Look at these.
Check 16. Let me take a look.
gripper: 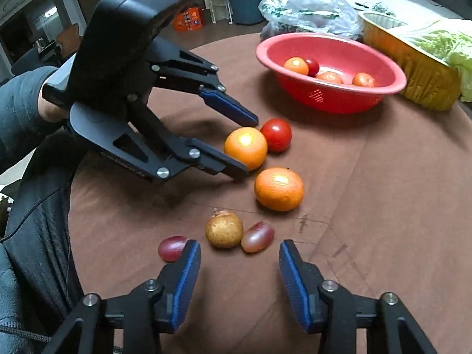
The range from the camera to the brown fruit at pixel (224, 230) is 14 cm.
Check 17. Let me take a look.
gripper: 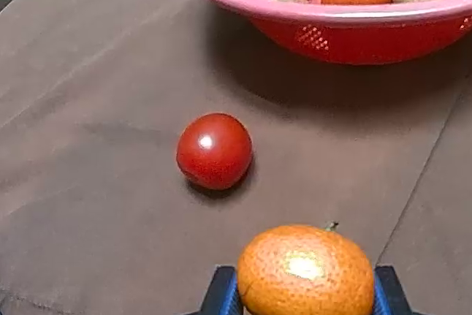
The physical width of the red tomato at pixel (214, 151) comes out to 3 cm.
